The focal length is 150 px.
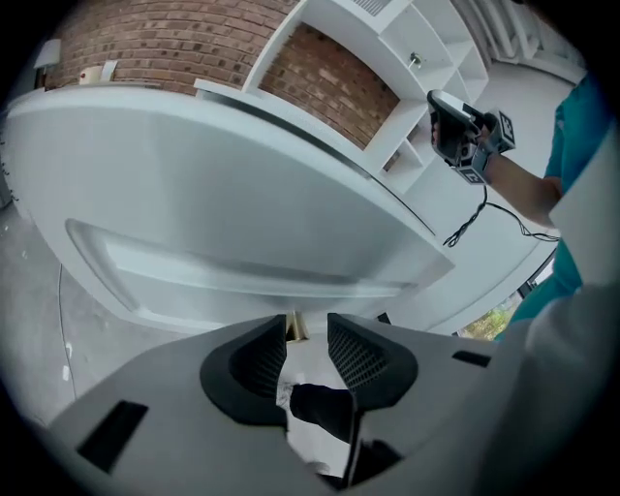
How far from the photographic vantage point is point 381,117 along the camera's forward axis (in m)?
0.694

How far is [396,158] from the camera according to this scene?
855 mm

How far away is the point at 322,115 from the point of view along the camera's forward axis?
0.661 metres

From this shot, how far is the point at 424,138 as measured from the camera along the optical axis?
689mm

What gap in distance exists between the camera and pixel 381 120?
70.9 centimetres

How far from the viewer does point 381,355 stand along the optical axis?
0.052 m

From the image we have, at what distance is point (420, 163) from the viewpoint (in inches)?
27.87
